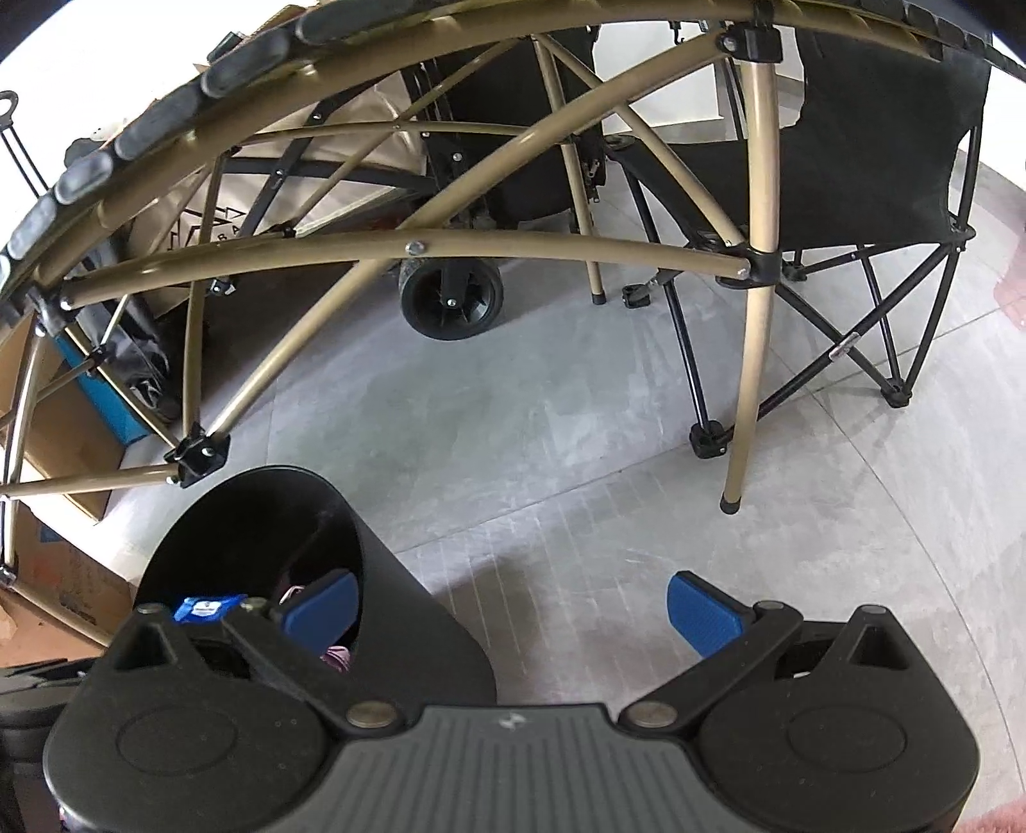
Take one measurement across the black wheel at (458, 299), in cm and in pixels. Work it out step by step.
True size ≈ 16.1 cm
Edge pixels: (400, 299), (503, 299)
Size in pixels = 503 - 400 = 103 px
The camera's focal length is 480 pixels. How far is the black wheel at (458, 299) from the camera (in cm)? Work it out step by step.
Depth = focal length × true size / size in pixels = 480 × 16.1 / 103 = 75.0 cm
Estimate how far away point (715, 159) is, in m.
0.477
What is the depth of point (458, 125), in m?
0.470
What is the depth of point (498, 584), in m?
0.511
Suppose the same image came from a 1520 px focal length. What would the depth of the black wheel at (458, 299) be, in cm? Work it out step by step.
Depth = focal length × true size / size in pixels = 1520 × 16.1 / 103 = 237.6 cm
